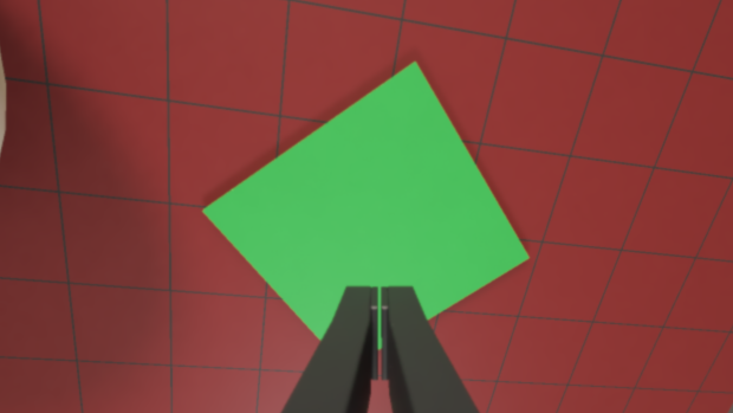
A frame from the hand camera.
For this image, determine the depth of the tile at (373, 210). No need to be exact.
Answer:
17 cm
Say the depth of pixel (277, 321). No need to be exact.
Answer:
19 cm
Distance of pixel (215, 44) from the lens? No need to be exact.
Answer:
15 cm
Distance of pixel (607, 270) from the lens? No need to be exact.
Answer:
20 cm
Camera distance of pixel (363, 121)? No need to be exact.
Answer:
16 cm
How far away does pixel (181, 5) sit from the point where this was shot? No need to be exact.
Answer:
14 cm
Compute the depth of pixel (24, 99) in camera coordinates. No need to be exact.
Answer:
15 cm
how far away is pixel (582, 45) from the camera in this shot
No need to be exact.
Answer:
16 cm
